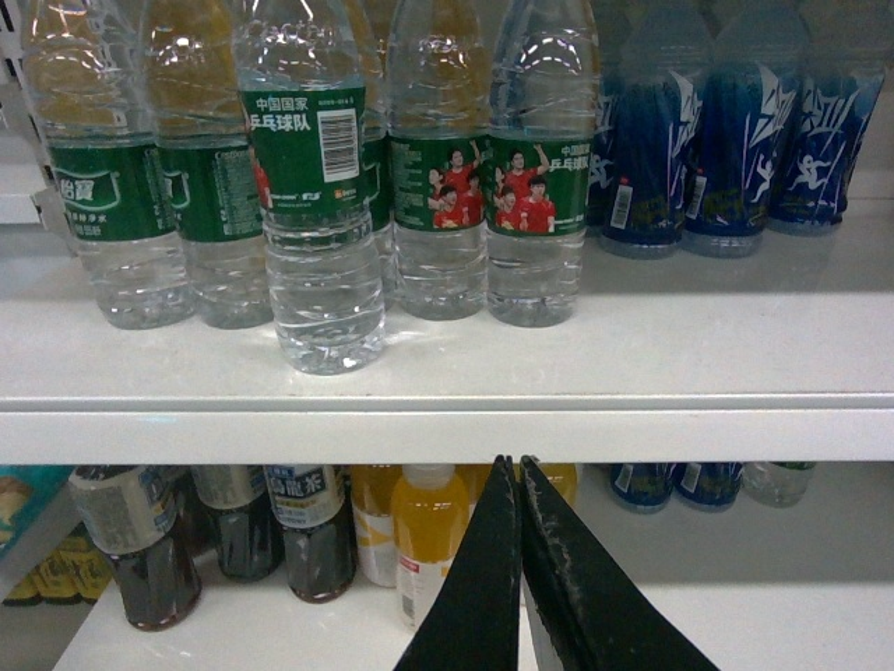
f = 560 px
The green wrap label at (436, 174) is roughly 5 centimeters across.
